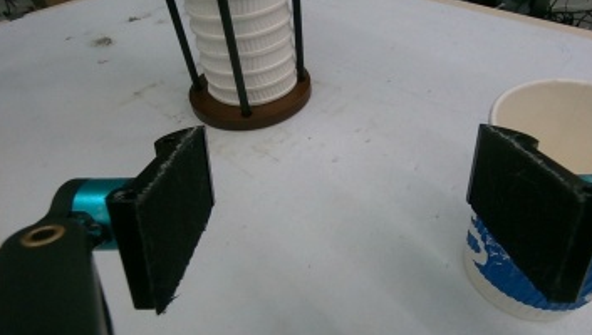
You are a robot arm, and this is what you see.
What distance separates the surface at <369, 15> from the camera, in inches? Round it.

Approximately 17 inches.

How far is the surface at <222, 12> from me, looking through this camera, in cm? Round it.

Approximately 23 centimeters.

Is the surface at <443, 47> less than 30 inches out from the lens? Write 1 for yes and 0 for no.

1

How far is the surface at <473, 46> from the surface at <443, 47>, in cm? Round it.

They're about 3 centimeters apart.

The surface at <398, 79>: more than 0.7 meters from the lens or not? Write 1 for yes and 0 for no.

0

